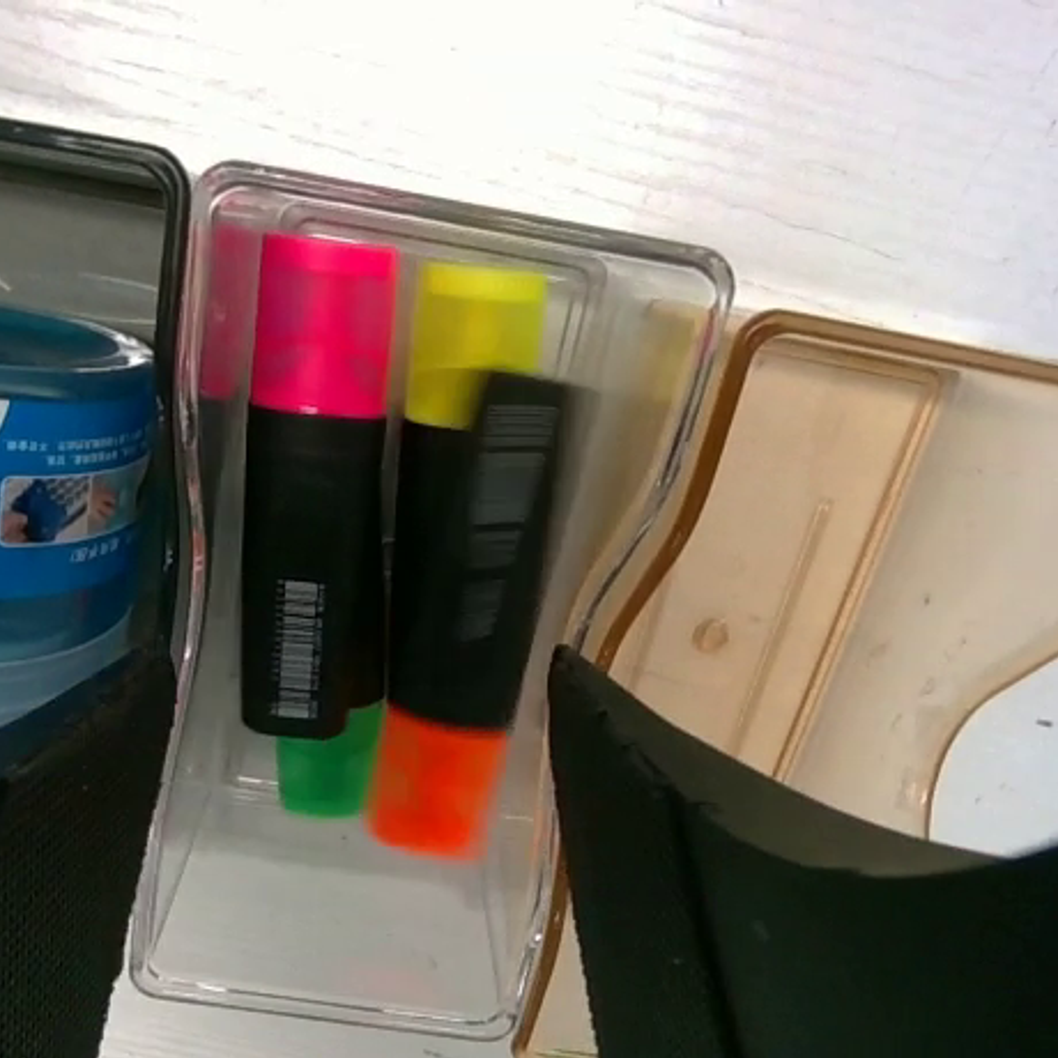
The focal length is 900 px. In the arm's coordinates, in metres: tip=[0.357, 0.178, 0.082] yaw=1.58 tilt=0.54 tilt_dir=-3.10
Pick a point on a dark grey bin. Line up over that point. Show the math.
Dark grey bin: pixel (8, 194)
Going straight down, the gripper lands at: (371, 575)
Gap right in the picture ~ -0.077 m
Gap up in the picture ~ 0.075 m
Picture right, in the arm's axes = (cos(yaw), sin(yaw)) = (cos(1.58), sin(1.58)) = (-0.009, 1.000)
Picture up, in the arm's axes = (-sin(yaw), cos(yaw)) = (-1.000, -0.009)
Move = gap right * picture right + gap up * picture up = -0.077 * (-0.009, 1.000) + 0.075 * (-1.000, -0.009) = (-0.074, -0.078) m
Target = tip + move = (0.357, 0.178) + (-0.074, -0.078) = (0.283, 0.100) m
Length of the move = sqrt((-0.074)**2 + (-0.078)**2) = 0.108 m
Lined up already (within 0.02 m)? 0.108 >= 0.02, so no
